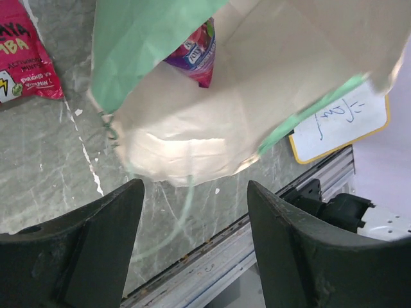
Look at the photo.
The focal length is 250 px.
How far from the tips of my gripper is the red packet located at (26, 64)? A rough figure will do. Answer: Estimated at 23 cm.
